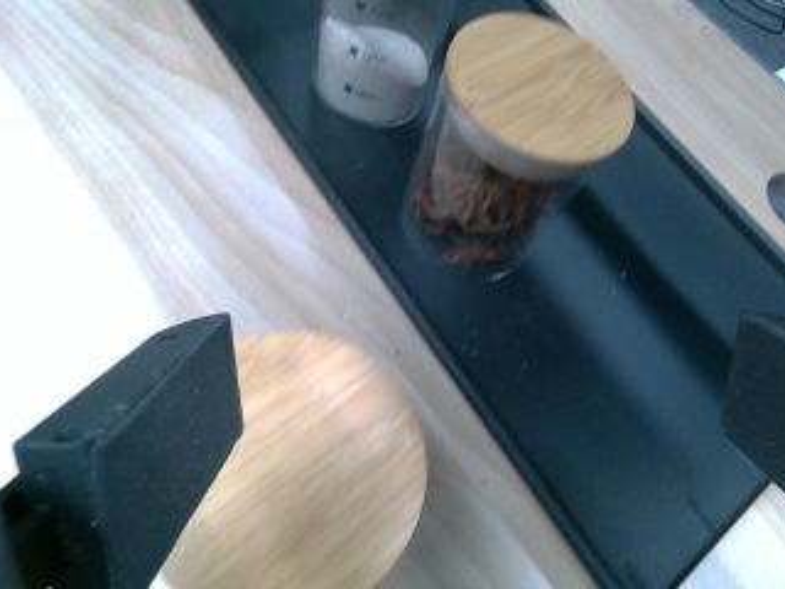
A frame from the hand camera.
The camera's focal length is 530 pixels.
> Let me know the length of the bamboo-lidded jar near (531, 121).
9.8 cm
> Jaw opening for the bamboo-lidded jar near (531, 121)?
6.0 cm
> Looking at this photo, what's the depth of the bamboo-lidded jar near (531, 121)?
17.0 cm
